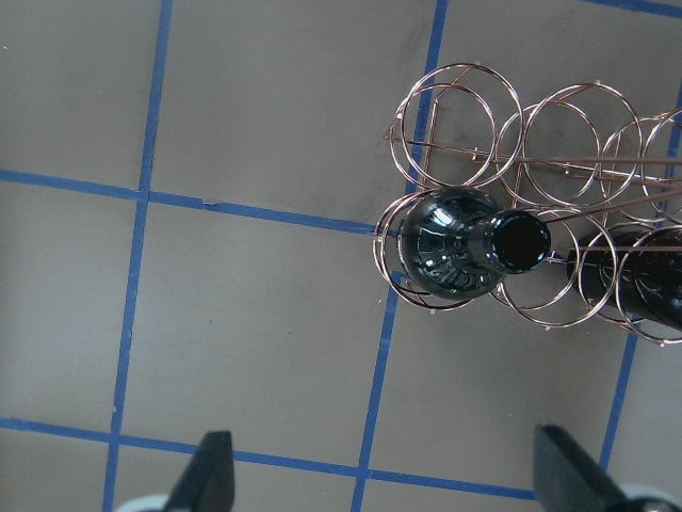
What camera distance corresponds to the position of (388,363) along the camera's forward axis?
477mm

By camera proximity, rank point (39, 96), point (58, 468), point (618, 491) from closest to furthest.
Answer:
point (618, 491), point (39, 96), point (58, 468)

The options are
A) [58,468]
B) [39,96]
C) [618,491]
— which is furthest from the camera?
[58,468]

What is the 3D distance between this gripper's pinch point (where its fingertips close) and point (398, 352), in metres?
0.321

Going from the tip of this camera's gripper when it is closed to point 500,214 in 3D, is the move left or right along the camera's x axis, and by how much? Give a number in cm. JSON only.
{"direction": "right", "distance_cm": 5.6}

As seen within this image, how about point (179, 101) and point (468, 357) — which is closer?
point (179, 101)

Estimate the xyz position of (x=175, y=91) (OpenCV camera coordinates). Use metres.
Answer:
(-0.156, -0.146, 0.445)

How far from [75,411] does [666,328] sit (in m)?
0.581

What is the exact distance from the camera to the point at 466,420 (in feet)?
1.590

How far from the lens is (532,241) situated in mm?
210

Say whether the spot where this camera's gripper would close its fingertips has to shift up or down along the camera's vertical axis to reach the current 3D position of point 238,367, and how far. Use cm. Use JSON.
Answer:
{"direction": "down", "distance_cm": 5.0}

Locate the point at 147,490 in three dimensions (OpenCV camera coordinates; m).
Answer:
(-0.198, 0.235, 0.486)

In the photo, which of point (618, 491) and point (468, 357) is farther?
point (468, 357)

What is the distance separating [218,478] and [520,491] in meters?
0.459

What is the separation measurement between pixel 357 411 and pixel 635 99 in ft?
1.293

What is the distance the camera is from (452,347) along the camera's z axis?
1.563 ft

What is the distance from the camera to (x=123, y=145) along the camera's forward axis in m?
0.449

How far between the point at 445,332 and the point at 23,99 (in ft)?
1.459

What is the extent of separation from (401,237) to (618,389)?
32.2 centimetres

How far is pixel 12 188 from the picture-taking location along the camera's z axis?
452 mm

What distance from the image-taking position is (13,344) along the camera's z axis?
46.7 centimetres

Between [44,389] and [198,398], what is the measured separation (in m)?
0.149

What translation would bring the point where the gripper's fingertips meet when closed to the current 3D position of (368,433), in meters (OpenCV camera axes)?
(0.010, 0.118, 0.325)

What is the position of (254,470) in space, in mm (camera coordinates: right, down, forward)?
(-92, 215, 486)

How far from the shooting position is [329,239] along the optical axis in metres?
0.463

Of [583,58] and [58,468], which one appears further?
[58,468]

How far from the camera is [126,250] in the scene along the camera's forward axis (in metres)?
0.460
